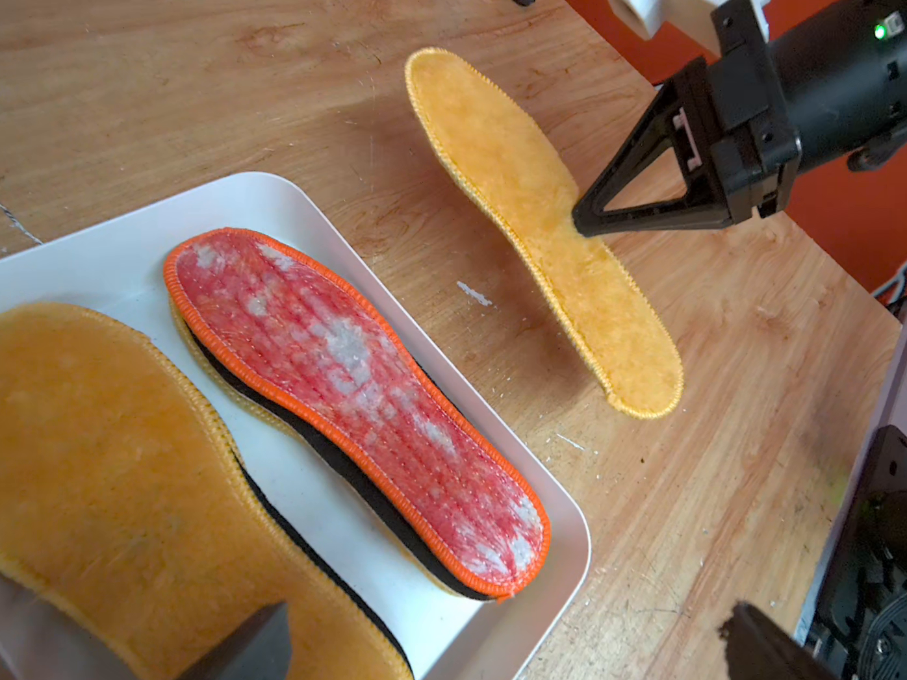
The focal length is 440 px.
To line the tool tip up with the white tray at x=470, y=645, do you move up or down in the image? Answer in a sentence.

In the camera picture, the vertical way to aim at the white tray at x=470, y=645 is down.

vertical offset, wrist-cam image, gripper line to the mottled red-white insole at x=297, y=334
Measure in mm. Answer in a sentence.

In the gripper's frame, the mottled red-white insole at x=297, y=334 sits relative to its pointing line, up or down, at 6 millimeters up.

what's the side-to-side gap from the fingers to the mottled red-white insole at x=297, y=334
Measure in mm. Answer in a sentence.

Centering the tool tip on the mottled red-white insole at x=297, y=334 calls for a sideways translation of 104 millimeters to the left.

